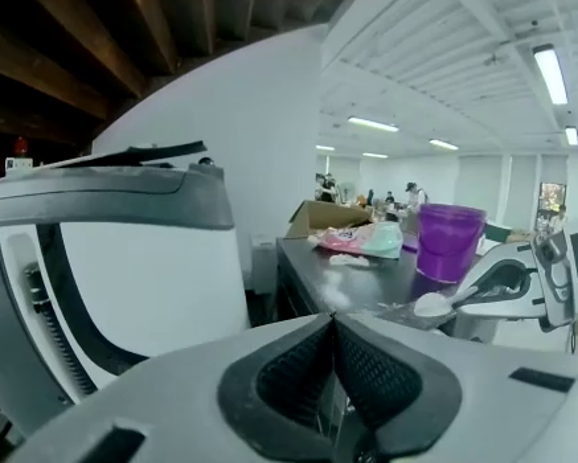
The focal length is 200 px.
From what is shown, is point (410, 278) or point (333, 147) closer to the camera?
point (410, 278)

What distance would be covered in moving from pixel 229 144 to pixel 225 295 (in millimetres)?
1302

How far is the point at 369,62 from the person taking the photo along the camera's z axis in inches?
72.61

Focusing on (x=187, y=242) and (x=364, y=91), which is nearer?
(x=187, y=242)

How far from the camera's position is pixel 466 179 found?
421.1 cm

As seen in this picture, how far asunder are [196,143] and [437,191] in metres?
6.191

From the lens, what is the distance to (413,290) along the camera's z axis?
1.161ft

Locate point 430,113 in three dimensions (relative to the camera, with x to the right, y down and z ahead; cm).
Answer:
(260.1, -223.4, 278.6)

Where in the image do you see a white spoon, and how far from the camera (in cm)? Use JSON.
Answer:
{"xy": [435, 306], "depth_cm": 19.0}

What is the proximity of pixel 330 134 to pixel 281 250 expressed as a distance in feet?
15.522

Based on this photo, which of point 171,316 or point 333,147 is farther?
point 333,147

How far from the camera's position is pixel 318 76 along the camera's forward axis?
56.11 inches

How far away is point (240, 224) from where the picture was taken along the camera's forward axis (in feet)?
5.159

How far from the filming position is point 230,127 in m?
1.354

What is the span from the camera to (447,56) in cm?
128.3

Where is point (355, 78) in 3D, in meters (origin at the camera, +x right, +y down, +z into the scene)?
(0.865, -2.167, 2.255)

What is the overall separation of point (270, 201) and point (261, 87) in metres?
0.896

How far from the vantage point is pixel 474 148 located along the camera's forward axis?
12.578 ft
